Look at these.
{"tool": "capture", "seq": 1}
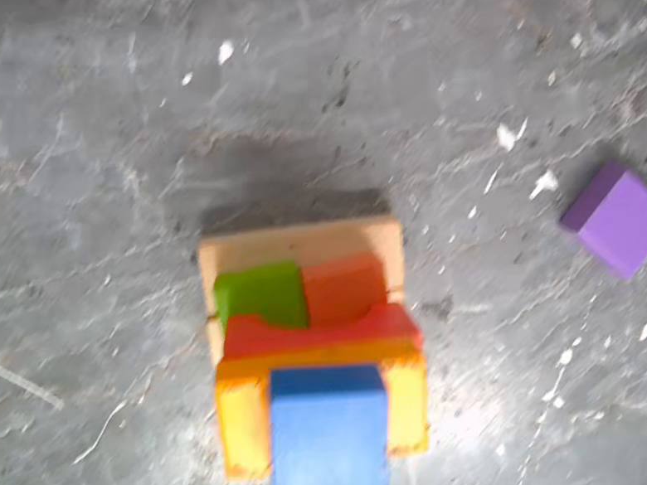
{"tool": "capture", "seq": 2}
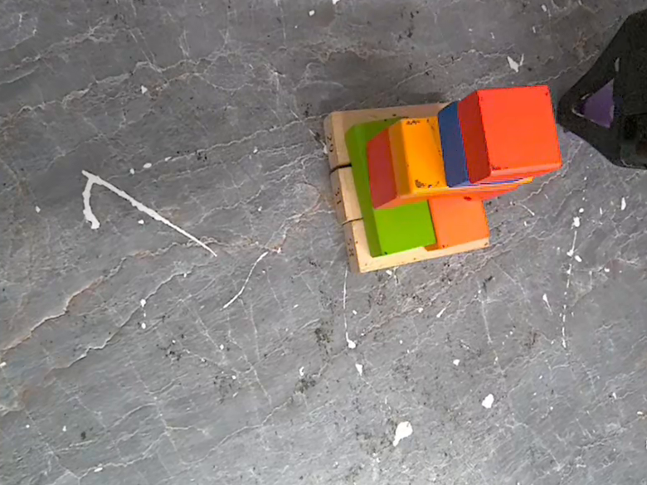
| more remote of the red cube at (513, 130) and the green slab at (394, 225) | The green slab. |
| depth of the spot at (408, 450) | 288 mm. |
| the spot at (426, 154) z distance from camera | 224 mm. |
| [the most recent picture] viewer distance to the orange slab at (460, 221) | 275 mm. |
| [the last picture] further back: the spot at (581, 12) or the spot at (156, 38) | The spot at (581, 12). |
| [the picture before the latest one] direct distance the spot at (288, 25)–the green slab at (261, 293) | 90 mm. |
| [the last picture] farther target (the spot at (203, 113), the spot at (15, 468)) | The spot at (203, 113). |
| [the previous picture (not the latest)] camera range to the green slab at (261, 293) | 191 mm. |
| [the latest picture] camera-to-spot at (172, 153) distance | 268 mm. |
